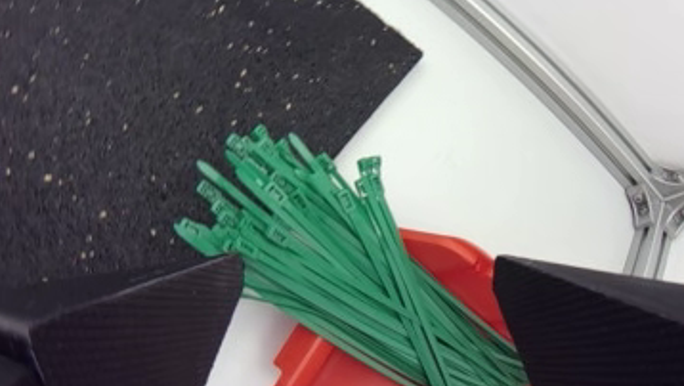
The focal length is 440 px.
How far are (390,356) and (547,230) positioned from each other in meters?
0.236

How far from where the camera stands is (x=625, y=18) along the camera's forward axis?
0.357 m

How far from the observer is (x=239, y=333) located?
31.9 centimetres

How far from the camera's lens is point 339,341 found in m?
0.275

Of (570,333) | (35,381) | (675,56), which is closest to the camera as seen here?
(35,381)

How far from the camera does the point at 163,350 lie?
0.073 metres

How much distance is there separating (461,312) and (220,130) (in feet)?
0.783

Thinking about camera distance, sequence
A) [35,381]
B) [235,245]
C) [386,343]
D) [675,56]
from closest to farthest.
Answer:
[35,381] < [235,245] < [386,343] < [675,56]

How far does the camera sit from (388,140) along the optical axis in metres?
0.395

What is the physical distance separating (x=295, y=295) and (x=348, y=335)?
51mm

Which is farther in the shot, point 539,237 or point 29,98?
point 539,237

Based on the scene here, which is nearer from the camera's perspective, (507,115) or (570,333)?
(570,333)

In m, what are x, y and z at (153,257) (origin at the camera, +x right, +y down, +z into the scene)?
(-0.142, 0.050, 0.305)

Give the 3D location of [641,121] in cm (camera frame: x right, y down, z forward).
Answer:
(36.3, -8.0, 43.3)

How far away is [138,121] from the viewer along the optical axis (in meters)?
0.324

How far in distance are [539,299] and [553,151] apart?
42.6 centimetres

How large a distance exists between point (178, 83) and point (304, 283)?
203 millimetres

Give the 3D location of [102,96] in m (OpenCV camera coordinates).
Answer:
(-0.202, -0.076, 0.319)

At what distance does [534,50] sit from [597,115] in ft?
0.366

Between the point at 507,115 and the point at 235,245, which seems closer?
the point at 235,245

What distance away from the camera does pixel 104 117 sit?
316 mm

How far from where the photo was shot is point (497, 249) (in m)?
0.401

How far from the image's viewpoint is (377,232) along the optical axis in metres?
0.283
